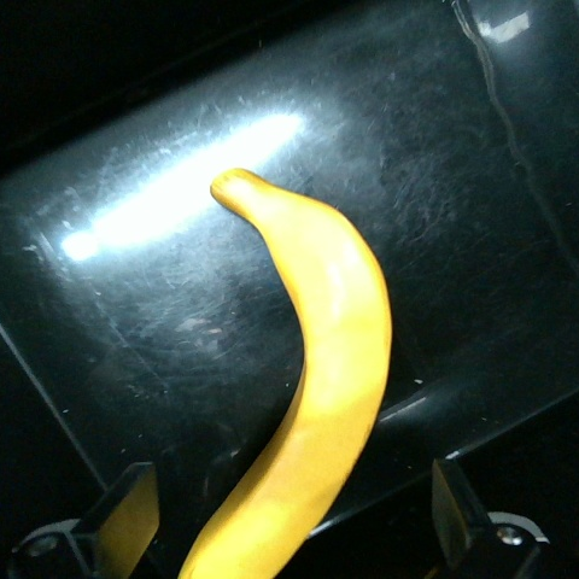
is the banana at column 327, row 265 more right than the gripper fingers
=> yes
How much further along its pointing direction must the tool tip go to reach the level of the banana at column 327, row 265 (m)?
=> About 0.022 m, forward only.
